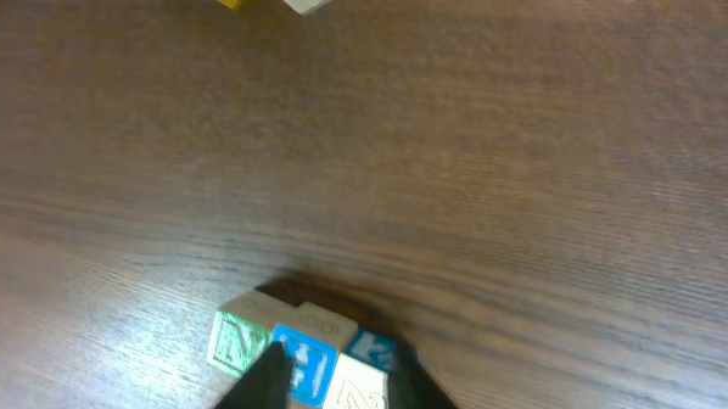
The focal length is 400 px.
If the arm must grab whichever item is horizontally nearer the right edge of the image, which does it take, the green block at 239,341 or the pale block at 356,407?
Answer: the pale block
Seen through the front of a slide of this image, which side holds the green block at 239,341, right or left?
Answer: left
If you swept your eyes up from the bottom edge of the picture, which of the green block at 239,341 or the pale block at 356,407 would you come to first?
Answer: the pale block
